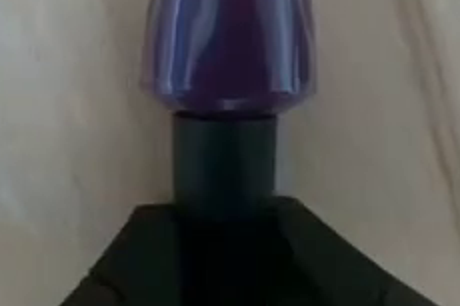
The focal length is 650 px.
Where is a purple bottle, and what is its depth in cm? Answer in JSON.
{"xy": [229, 55], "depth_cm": 9.6}
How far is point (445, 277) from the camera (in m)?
0.114
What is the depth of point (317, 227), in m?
0.092
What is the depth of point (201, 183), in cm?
10.0
